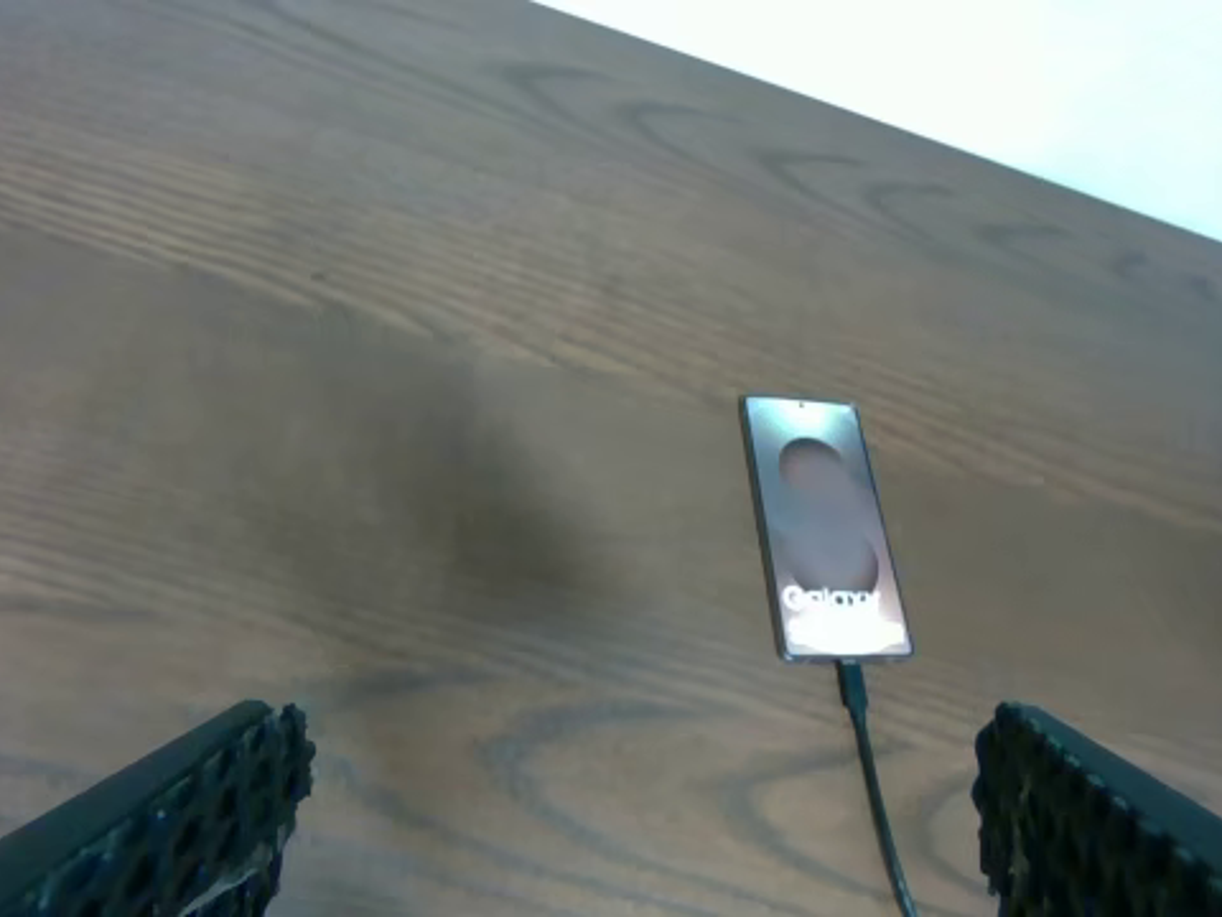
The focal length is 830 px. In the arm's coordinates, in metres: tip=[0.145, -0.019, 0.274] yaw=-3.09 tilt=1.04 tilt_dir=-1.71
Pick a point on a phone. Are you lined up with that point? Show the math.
Phone: at (821, 523)
Where the gripper would land if lowered vertically: (421, 907)
Error right in the picture ≈ 0.196 m
Error up in the picture ≈ 0.199 m
Picture right, in the arm's axes = (cos(yaw), sin(yaw)) = (cos(-3.09), sin(-3.09)) = (-0.999, -0.052)
Picture up, in the arm's axes = (-sin(yaw), cos(yaw)) = (0.052, -0.999)
Move = error right × picture right + error up × picture up = 0.196 × (-0.999, -0.052) + 0.199 × (0.052, -0.999) = (-0.185, -0.209) m
Goal = tip + move = (0.145, -0.019) + (-0.185, -0.209) = (-0.040, -0.228) m
Distance to move = √((-0.185)² + (-0.209)²) = 0.279 m
Lined up (within 0.02 m)? 0.279 ≥ 0.02, so no
